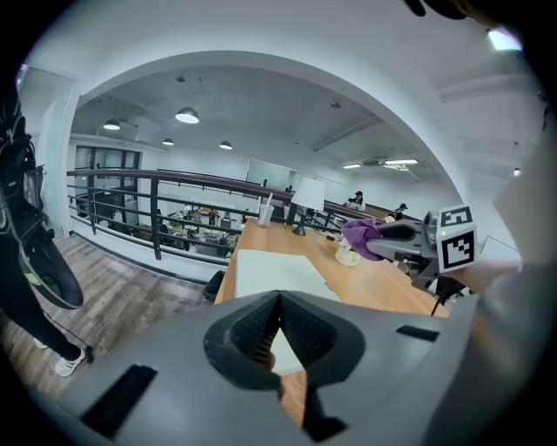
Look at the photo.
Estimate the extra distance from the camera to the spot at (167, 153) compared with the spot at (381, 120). 2.64 m
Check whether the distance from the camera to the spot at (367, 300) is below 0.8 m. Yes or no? yes
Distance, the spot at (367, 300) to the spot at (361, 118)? 4.36 m
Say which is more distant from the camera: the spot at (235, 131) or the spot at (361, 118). the spot at (235, 131)
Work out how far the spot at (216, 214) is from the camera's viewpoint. 5.53 m
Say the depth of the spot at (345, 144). 4.28 m
